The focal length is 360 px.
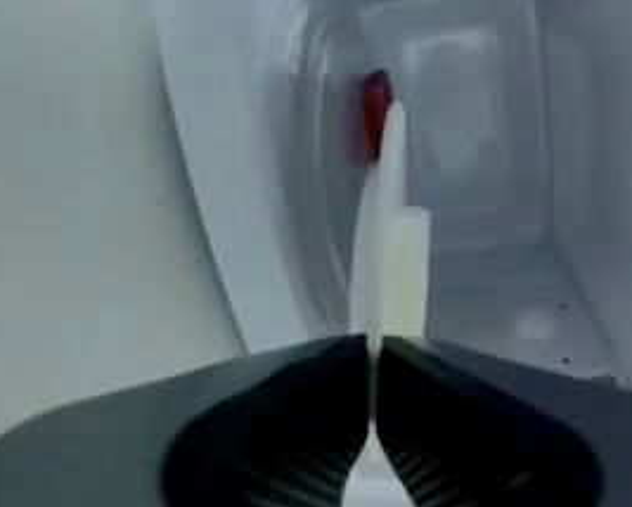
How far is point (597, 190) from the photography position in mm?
196

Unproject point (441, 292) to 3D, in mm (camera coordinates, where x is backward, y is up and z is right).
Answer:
(-305, -37, 108)

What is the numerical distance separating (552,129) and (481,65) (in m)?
0.084

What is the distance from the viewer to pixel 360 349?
10.7 centimetres

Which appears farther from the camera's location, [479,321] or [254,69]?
[479,321]

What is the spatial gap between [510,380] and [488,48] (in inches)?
10.92

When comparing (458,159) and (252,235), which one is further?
(458,159)

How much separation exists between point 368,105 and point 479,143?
5.20 inches

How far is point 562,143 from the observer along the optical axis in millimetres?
238

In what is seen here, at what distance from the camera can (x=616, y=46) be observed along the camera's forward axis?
12.5 cm

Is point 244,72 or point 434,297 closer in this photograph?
point 244,72

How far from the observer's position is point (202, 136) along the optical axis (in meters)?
0.111

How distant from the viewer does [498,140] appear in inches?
10.99

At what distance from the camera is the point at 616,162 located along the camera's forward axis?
162mm

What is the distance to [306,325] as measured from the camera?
139 millimetres

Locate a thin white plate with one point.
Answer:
(389, 238)

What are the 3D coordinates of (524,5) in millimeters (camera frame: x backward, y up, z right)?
(-213, 197, 169)

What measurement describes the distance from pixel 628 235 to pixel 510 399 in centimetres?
17.6
